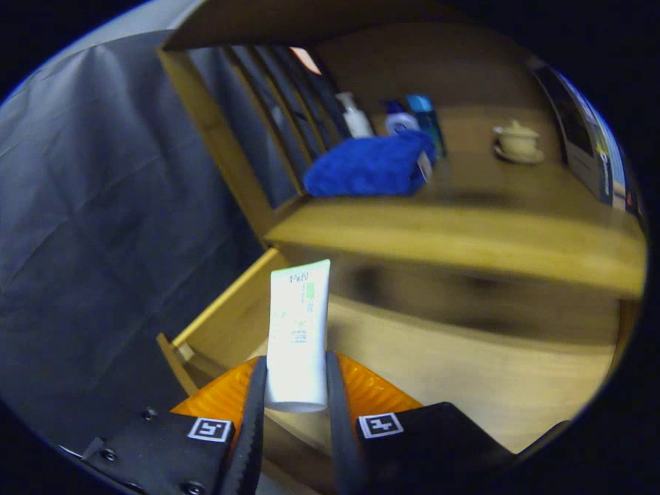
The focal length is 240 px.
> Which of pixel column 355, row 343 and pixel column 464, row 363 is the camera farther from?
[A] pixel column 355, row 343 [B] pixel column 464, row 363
[A] pixel column 355, row 343
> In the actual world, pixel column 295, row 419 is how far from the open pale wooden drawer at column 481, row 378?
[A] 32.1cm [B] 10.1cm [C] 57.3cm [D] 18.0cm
[D] 18.0cm
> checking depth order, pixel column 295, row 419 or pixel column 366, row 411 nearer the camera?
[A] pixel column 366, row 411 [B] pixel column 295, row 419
[A] pixel column 366, row 411
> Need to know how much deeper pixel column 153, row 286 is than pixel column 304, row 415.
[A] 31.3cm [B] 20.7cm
[A] 31.3cm
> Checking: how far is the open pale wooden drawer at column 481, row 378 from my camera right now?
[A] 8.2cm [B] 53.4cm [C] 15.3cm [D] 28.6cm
[C] 15.3cm
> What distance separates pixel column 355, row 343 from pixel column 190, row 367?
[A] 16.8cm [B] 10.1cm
[A] 16.8cm
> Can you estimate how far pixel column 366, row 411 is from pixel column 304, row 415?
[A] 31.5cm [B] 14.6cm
[B] 14.6cm
